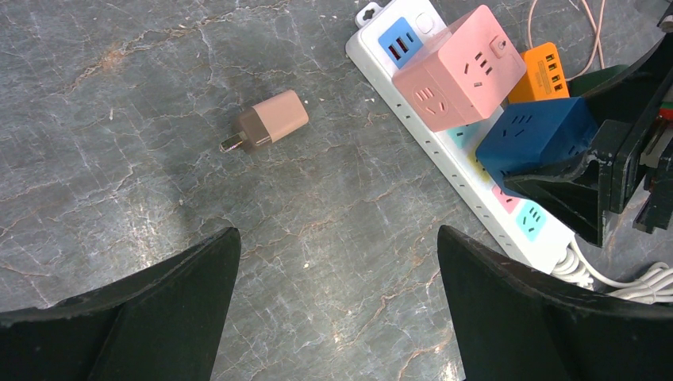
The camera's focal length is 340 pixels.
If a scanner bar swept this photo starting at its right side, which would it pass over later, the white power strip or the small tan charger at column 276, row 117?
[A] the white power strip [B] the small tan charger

[B] the small tan charger

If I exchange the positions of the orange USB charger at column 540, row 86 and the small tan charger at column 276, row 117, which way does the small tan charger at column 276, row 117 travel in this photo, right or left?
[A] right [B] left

[A] right

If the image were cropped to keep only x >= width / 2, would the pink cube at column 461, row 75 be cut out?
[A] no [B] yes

[A] no

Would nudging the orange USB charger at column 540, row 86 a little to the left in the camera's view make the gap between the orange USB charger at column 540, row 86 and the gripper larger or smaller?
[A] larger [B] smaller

[B] smaller

